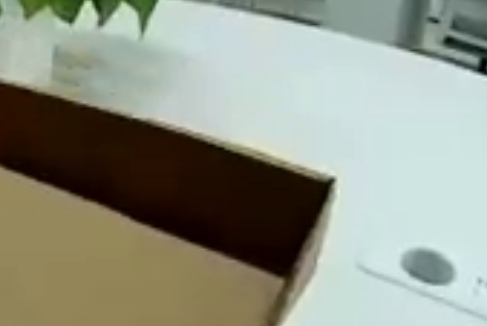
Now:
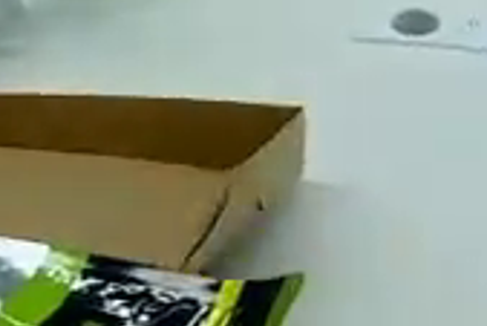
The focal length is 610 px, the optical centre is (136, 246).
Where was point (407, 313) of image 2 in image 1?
out of view
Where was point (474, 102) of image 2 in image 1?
out of view
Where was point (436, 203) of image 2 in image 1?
out of view
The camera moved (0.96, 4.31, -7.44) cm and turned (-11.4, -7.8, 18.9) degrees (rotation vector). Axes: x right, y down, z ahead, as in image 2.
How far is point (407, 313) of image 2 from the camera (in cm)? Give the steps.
In image 1: out of view, so can't triangulate
Estimated depth: about 26.8 cm
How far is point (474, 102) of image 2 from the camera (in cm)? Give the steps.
In image 1: out of view, so can't triangulate
Estimated depth: about 34.4 cm
